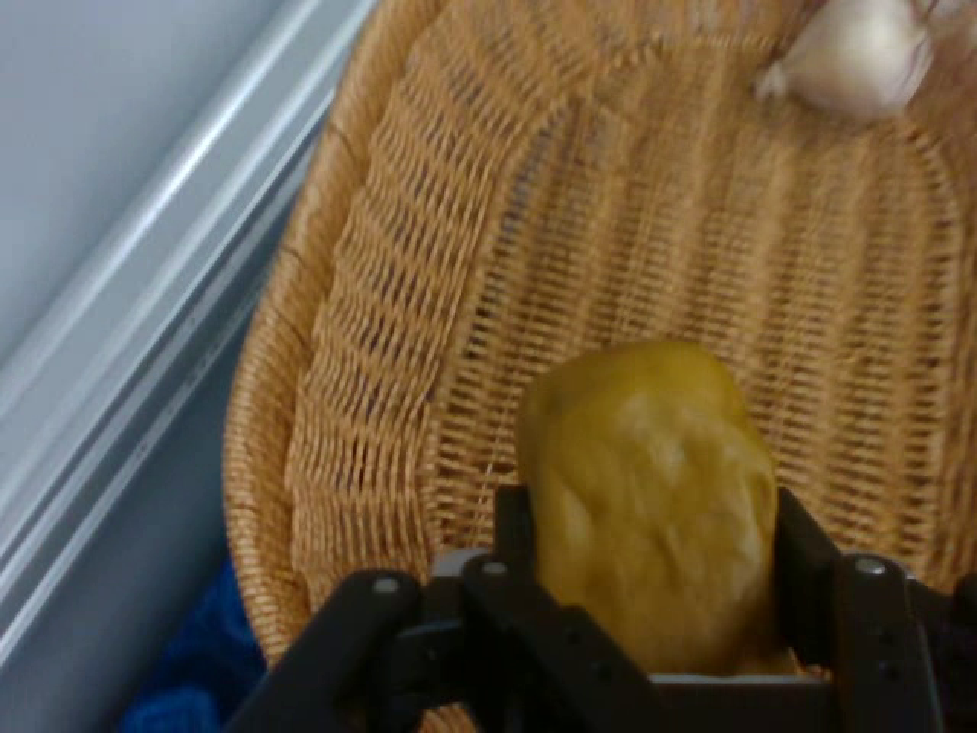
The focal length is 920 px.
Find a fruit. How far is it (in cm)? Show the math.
Location: (649, 489)
Endpoints: (533, 524), (778, 501)
Size in pixels = √((778 - 533)² + (524 - 501)²) = 246 px
Real size ≈ 4.2 cm
Distance = focal length × real size / size in pixels = 920 × 4.2 / 246 = 15.7 cm
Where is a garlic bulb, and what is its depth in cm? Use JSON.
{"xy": [854, 60], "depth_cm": 32.9}
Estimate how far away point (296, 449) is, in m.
0.282
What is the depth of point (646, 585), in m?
0.150
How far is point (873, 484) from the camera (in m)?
0.305
